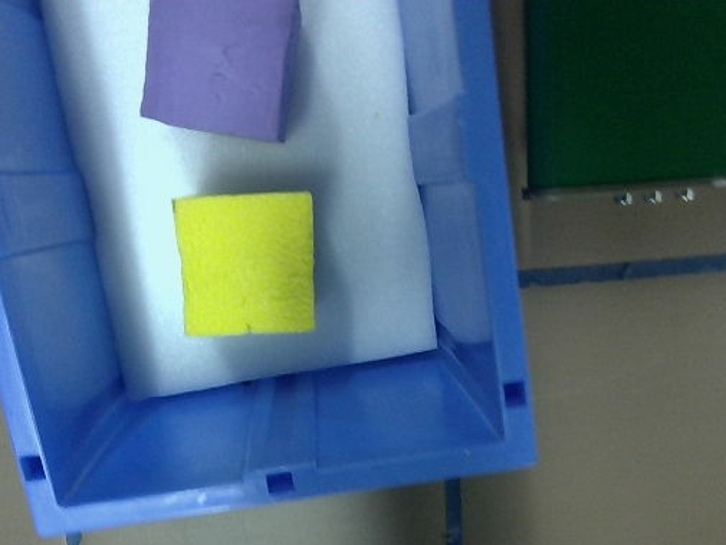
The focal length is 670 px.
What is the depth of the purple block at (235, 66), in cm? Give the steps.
Real span ≈ 6.5 cm
Edges: (146, 59), (289, 71)
Apparent span = √((289 − 146)² + (71 − 59)²) = 144 px
Distance from the camera = focal length × real span / apparent span = 670 × 6.5 / 144 = 30.2 cm
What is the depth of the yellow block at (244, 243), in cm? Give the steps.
Real span ≈ 6.3 cm
Edges: (242, 195), (248, 333)
Apparent span = √((248 − 242)² + (333 − 195)²) = 138 px
Distance from the camera = focal length × real span / apparent span = 670 × 6.3 / 138 = 30.6 cm
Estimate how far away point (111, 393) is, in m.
0.347
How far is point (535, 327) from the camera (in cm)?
39.8
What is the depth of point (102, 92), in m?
0.330
